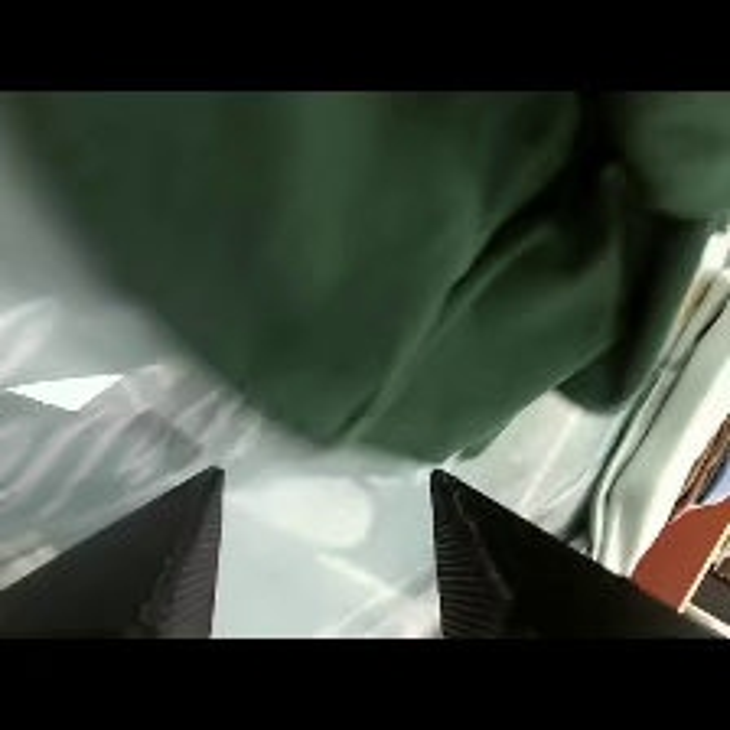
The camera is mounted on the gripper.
Report the depth value at pixel (330, 542). Roughly is fine.
=> 23 centimeters.
I'd like to know the distance between pixel (112, 239) and pixel (259, 444). Roughly is fine.
=> 7 centimeters.
what is distance of pixel (493, 148) to the camera
Roughly is fine.
=> 19 centimeters.
Range to pixel (259, 444)? Roughly is fine.
=> 18 centimeters.
Q: distance between pixel (510, 203) and pixel (493, 148)? Roughly is fine.
=> 2 centimeters.
Can you estimate how far pixel (34, 184) is from pixel (330, 542)? Roughly is fine.
=> 15 centimeters.
As seen in the photo, which lies farther from the camera: pixel (510, 203) or pixel (34, 184)?
=> Pixel (510, 203).
Camera distance of pixel (223, 438)? Roughly is fine.
=> 17 centimeters.
